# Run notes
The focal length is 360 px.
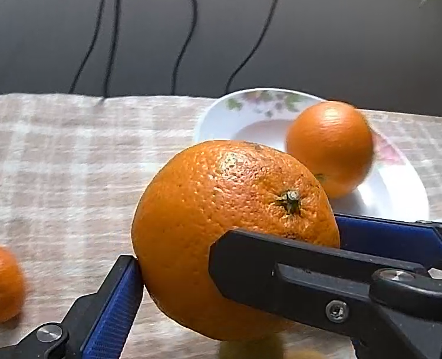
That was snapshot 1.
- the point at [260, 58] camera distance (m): 0.469
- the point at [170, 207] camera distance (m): 0.107
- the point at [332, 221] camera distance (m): 0.117
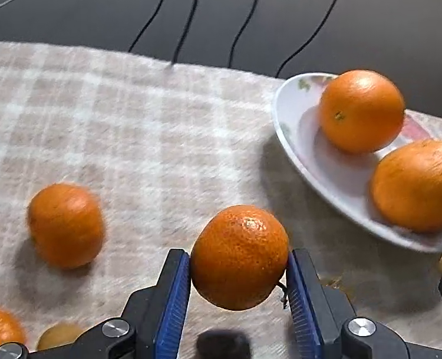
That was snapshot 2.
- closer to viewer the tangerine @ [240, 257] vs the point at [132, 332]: point at [132, 332]
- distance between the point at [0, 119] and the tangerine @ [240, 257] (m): 0.183
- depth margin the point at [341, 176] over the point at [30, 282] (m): 0.109
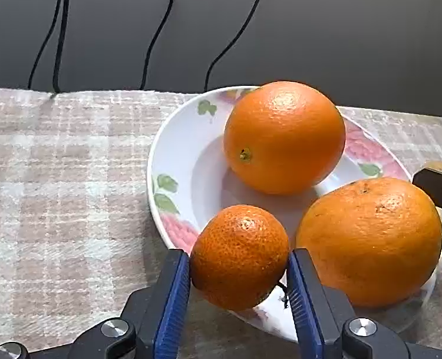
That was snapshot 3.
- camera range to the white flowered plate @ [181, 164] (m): 0.194
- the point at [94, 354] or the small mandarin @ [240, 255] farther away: small mandarin @ [240, 255]
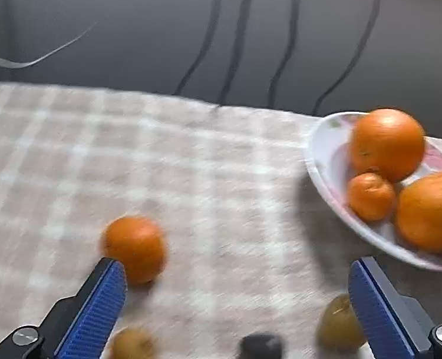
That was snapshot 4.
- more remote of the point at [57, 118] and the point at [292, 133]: point at [292, 133]
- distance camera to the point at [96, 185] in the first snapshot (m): 0.227
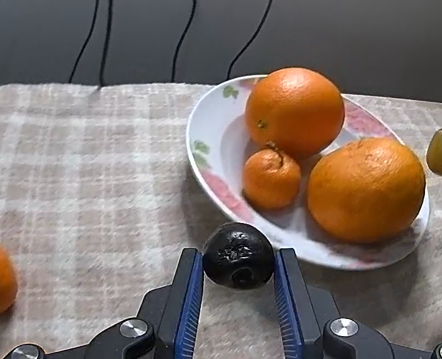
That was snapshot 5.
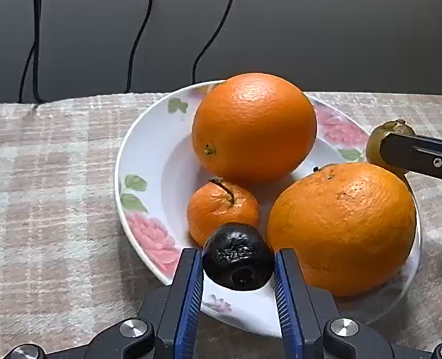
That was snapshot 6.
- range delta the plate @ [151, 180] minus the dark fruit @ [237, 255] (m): 0.075
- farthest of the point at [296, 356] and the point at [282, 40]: point at [282, 40]
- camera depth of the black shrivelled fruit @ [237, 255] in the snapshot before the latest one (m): 0.118
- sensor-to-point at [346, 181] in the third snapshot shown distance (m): 0.240
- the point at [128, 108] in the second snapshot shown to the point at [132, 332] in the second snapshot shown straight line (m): 0.190
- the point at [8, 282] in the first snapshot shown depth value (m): 0.140
